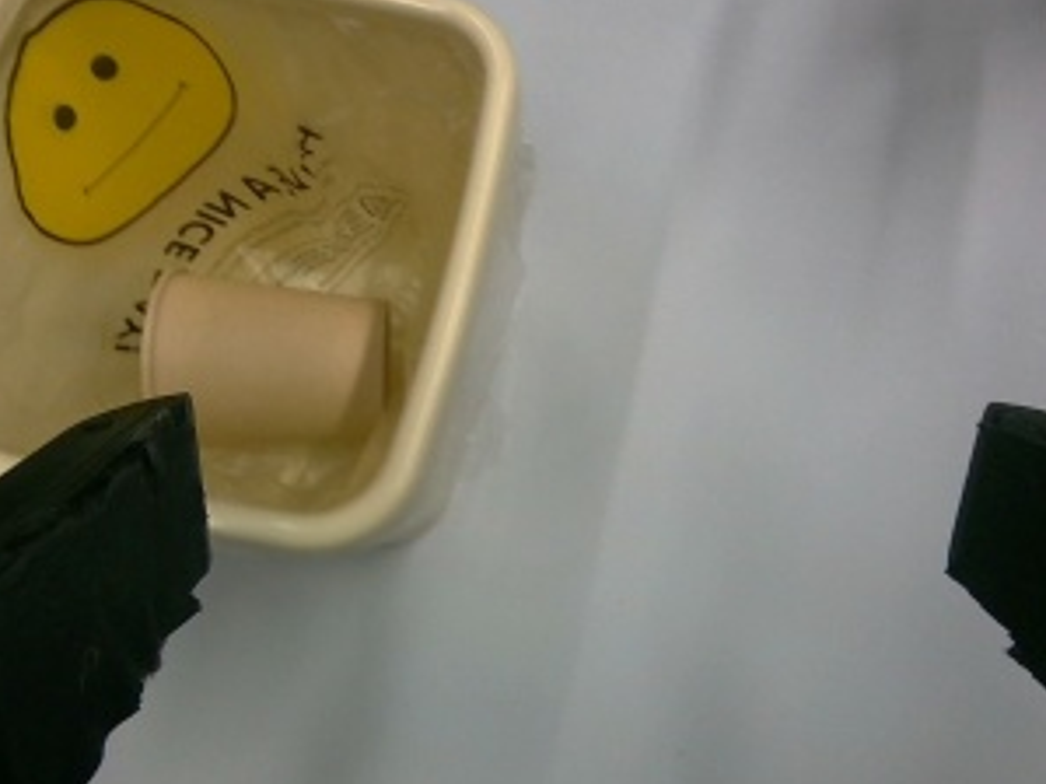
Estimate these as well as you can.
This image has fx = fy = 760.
Question: Tell me the width of the brown paper cup at x=264, y=348 in the real world.
Answer: 5.7 centimeters

Question: gripper aperture needed for the yellow neutral face sticker at x=124, y=92?
Answer: 7.5 centimeters

Question: What is the maximum extent of the brown paper cup at x=264, y=348?
Answer: 8.3 centimeters

Question: How far from the yellow neutral face sticker at x=124, y=92 is the brown paper cup at x=264, y=348?
Answer: 9.7 centimeters

